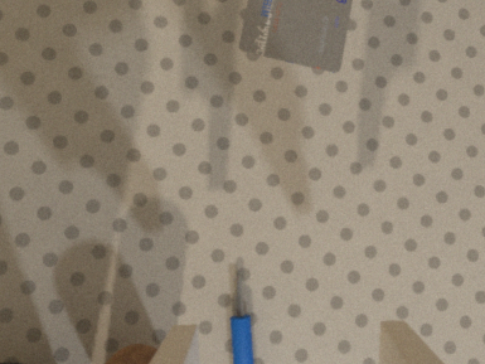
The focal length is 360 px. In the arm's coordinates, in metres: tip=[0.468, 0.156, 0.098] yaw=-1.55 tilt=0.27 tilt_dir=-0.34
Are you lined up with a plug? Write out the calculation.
Plug: at (242, 345)
Going straight down, the gripper lands at: (272, 315)
Offset right in the image ≈ -0.015 m
Offset up in the image ≈ -0.011 m
Image right, in the arm's axes = (cos(yaw), sin(yaw)) = (cos(-1.55), sin(-1.55)) = (0.021, -1.000)
Image up, in the arm's axes = (-sin(yaw), cos(yaw)) = (1.000, 0.021)
Move = offset right × image right + offset up × image up = -0.015 × (0.021, -1.000) + (-0.011) × (1.000, 0.021) = (-0.011, 0.015) m
Goal = tip + move = (0.468, 0.156) + (-0.011, 0.015) = (0.457, 0.171) m
Distance to move = √((-0.011)² + 0.015²) = 0.019 m
Lined up (within 0.02 m)? 0.019 < 0.02, so yes
